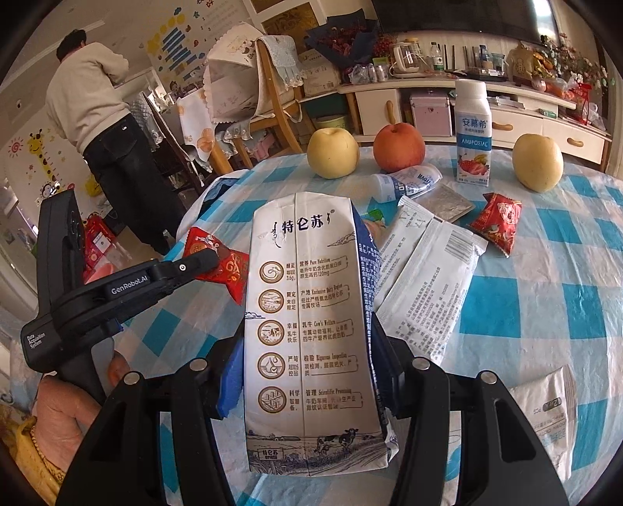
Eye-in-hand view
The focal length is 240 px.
Q: Work out how much farther pixel (285,79) lies from the camera than pixel (242,235) does. Measure in centimetres.
A: Along the optical axis, pixel (285,79) is offset behind pixel (242,235) by 75.2cm.
Q: Can you tell me whether pixel (321,283) or pixel (178,104) is closer to the camera?
A: Comparing how far pixel (321,283) and pixel (178,104) are from the camera, the nearer is pixel (321,283).
Q: Can you tell how far pixel (439,342) is from the camera in centimetres?
A: The camera is separated from pixel (439,342) by 13.9cm.
Q: Tell me the distance from the viewpoint to pixel (323,139). Measure in centimetres.
A: The range from the camera to pixel (323,139) is 31.4cm.
Q: From this vantage point, how far off is pixel (240,332) in centimetres?
A: From the viewpoint of this photo, pixel (240,332) is 10.0cm away.
Q: what is distance between pixel (240,332) and pixel (439,342)
Measure in centimetres.
A: In the real scene, pixel (240,332) and pixel (439,342) are separated by 12.7cm, point to point.
